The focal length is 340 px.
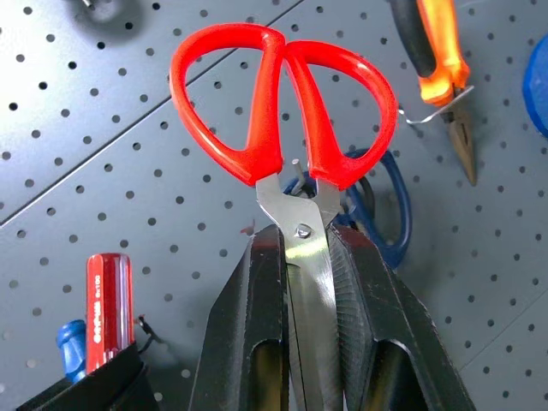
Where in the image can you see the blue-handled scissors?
(380, 205)

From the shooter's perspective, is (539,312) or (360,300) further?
(539,312)

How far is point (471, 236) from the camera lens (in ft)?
0.898

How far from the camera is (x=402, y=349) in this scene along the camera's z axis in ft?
0.191

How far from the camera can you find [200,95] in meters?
0.267

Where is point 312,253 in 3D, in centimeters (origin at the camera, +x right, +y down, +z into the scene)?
(1.0, 1.2, 8.9)

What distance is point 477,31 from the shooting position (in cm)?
28.7

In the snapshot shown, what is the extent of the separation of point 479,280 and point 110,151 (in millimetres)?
314

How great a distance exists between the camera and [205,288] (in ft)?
0.843

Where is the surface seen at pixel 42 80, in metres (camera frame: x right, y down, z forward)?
(-0.181, -0.100, 0.262)

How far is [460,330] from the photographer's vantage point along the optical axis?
0.274m

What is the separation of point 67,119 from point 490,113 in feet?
1.133

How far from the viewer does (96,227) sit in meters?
0.255

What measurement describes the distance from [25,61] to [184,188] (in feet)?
0.533

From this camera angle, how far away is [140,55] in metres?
0.267

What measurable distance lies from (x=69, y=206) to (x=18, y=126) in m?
0.075

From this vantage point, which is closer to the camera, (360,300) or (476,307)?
(360,300)

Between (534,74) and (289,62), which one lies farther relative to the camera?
(534,74)
